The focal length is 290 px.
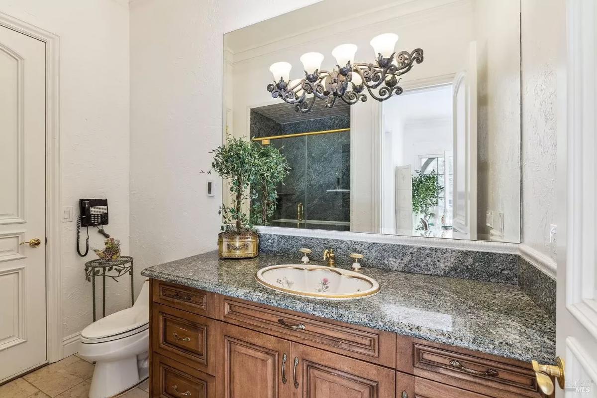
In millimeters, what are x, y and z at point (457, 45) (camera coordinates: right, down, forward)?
(733, -707, 1343)

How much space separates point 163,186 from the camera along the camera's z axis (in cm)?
232

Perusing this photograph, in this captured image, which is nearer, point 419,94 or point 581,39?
point 581,39

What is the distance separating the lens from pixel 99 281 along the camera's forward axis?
237 cm

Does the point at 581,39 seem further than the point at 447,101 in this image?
No

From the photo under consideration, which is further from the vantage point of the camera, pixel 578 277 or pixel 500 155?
pixel 500 155

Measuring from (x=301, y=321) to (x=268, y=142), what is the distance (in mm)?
1144

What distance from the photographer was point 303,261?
155 cm

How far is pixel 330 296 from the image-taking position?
3.54 ft

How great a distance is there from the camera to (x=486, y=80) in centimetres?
129

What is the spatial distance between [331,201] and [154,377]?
130 centimetres

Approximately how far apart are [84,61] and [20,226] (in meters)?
1.30

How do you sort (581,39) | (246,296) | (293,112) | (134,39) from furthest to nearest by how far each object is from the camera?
1. (134,39)
2. (293,112)
3. (246,296)
4. (581,39)

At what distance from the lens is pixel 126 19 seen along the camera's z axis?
99.6 inches

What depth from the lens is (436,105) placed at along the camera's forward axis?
4.51ft

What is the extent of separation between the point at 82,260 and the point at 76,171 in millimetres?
682

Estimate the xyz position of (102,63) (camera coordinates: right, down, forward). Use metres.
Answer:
(-1.59, -1.10, 2.37)

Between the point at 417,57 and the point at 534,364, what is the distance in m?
1.31

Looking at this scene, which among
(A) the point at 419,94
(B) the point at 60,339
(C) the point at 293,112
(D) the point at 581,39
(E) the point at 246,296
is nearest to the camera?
(D) the point at 581,39

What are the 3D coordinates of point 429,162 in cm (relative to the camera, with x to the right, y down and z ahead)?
(62, -17, 138)

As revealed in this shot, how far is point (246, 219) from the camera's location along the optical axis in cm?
176

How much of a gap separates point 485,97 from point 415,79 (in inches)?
12.7

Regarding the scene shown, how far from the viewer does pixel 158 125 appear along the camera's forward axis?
235 centimetres
